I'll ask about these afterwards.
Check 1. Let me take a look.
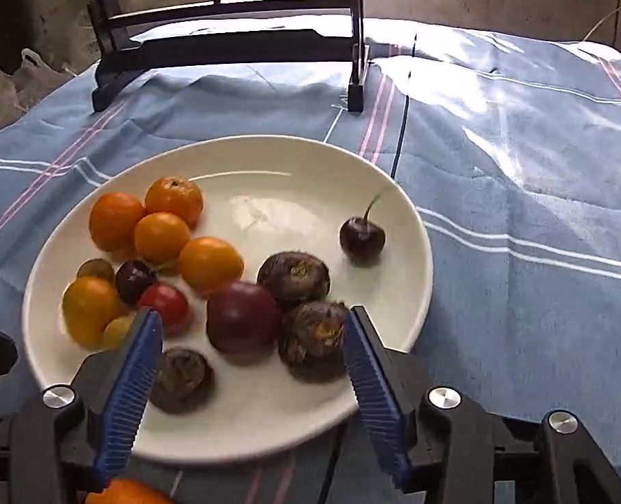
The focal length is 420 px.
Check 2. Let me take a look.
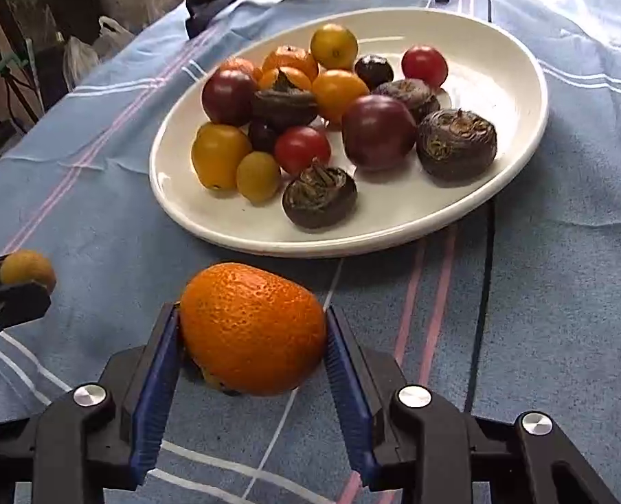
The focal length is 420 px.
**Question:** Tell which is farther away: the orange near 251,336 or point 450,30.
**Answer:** I'd go with point 450,30.

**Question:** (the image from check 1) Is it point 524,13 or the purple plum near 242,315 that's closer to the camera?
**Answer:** The purple plum near 242,315 is nearer.

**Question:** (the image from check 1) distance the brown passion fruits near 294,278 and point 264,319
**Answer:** That's roughly 37 millimetres.

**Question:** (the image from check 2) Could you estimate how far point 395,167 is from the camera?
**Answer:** It's roughly 230 millimetres from the lens.

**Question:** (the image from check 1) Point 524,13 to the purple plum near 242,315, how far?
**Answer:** Around 1129 millimetres.

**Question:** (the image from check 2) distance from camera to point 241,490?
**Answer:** It's roughly 144 millimetres from the lens.

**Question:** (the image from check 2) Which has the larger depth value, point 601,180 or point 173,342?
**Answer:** Point 601,180 is farther.

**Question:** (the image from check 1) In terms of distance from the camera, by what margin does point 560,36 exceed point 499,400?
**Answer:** Roughly 705 millimetres.

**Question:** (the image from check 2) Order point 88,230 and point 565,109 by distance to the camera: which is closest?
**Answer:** Looks like point 565,109.

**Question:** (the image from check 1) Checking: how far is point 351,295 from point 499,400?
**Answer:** approx 108 millimetres

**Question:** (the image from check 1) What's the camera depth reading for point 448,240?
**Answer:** 291 millimetres from the camera.

